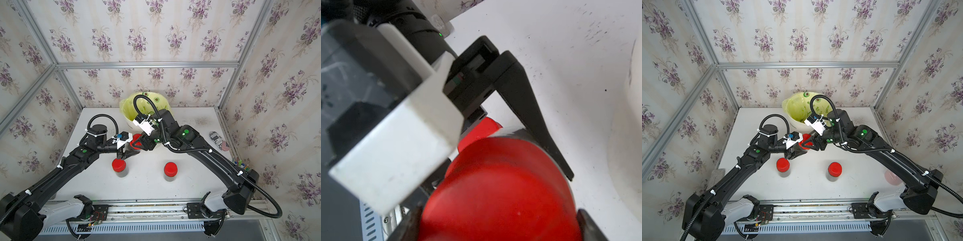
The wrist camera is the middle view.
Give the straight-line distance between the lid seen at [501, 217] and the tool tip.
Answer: Around 0.8 in, I'd say.
